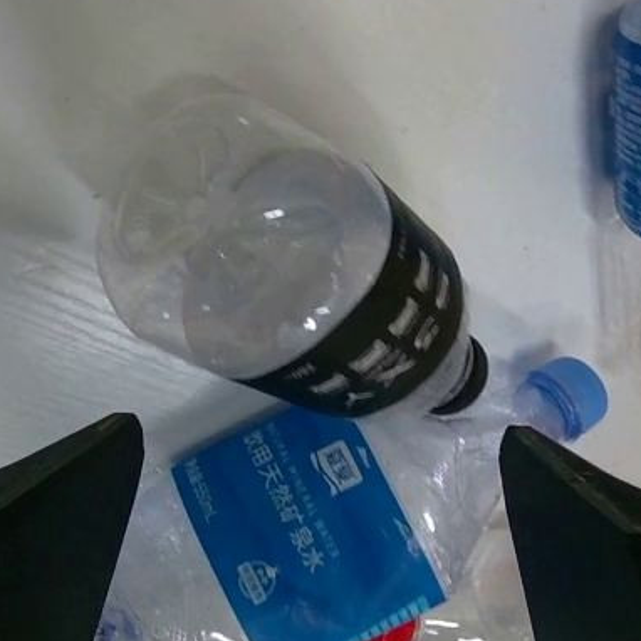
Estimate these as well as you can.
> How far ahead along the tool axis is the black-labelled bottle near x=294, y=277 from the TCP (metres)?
Around 0.016 m.
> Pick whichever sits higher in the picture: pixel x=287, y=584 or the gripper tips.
The gripper tips.
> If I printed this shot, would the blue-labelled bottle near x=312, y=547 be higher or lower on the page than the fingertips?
Lower.
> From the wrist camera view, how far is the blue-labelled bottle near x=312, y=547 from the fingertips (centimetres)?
Around 7.5 cm.
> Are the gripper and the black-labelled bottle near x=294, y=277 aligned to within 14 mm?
No.
